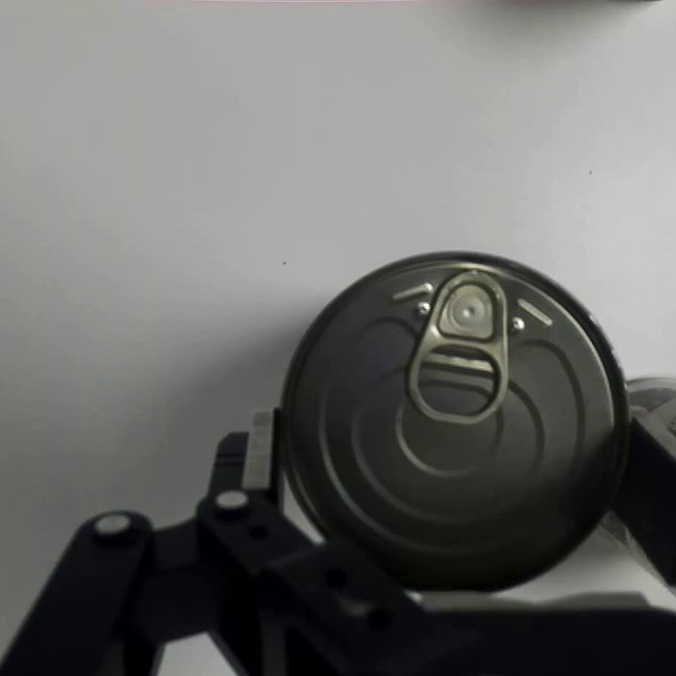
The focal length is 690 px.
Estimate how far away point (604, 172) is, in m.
0.286
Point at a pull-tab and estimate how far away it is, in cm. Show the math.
Position in the image: (464, 335)
Edges: (448, 422), (480, 272)
Apparent size = √((480 - 448)² + (422 - 272)²) = 153 px
Physical size ≈ 3.3 cm
Depth = focal length × physical size / apparent size = 690 × 3.3 / 153 = 14.9 cm
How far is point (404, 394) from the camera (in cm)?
14.8
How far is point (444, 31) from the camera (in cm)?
28.6
